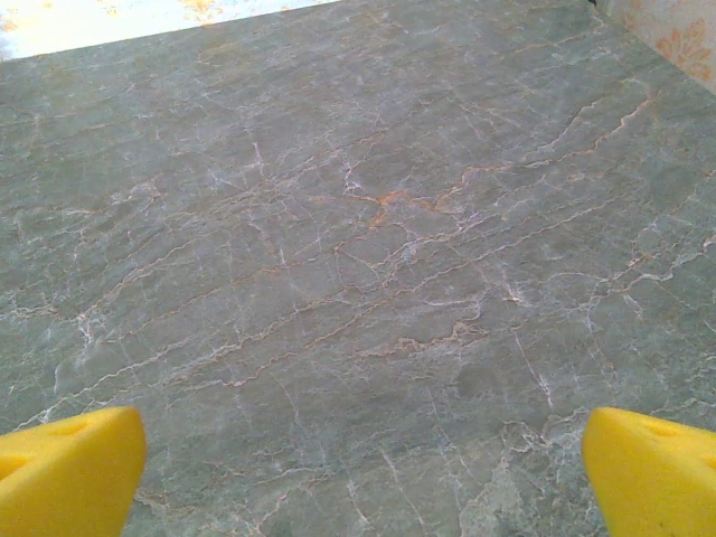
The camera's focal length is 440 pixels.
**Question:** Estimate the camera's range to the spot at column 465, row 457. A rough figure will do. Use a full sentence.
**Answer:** Looking through the camera, the spot at column 465, row 457 is about 15 cm away.

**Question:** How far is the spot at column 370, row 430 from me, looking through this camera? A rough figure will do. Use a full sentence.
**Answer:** In camera coordinates, the spot at column 370, row 430 has a depth of 16 cm.

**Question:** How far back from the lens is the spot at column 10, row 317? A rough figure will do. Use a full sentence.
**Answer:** The z-distance from the camera to the spot at column 10, row 317 is 20 cm.

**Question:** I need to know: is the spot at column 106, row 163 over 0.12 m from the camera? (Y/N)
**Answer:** Y

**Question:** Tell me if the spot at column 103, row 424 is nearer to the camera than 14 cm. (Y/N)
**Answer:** Y

